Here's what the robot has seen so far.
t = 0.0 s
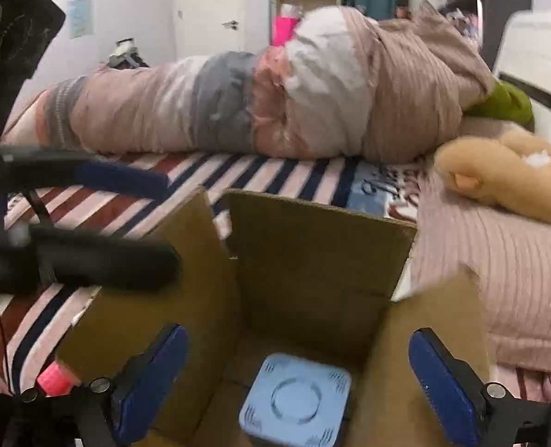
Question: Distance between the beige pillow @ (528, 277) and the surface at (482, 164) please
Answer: 18.2 centimeters

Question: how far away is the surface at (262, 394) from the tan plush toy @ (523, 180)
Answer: 42.8 centimeters

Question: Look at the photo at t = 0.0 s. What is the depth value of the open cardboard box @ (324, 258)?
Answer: 19.5 centimeters

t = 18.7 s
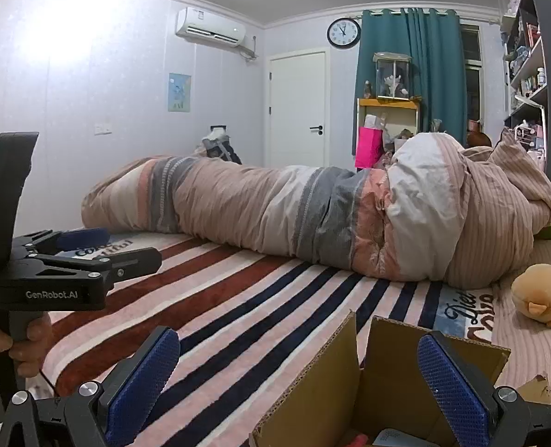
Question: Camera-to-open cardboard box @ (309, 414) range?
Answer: 17.2 centimeters

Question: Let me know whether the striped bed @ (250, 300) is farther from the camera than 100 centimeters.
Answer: no

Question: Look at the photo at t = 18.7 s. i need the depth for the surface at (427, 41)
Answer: 220.2 centimeters

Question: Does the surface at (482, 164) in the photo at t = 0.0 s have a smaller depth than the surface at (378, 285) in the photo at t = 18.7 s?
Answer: yes

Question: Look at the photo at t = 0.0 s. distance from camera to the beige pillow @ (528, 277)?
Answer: 21.0 centimeters

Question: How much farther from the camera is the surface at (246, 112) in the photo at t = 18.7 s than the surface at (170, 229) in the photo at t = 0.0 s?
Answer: 324.3 centimeters

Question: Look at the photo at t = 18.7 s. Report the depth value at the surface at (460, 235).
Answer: 51.4 centimeters

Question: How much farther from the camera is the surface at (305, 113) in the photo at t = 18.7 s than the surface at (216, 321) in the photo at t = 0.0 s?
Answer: 310.4 centimeters

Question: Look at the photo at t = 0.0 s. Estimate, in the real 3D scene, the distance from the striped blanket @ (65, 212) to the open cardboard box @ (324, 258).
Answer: 60.6 centimeters

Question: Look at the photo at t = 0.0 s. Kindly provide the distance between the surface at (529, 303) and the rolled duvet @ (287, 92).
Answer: 53.1 centimeters

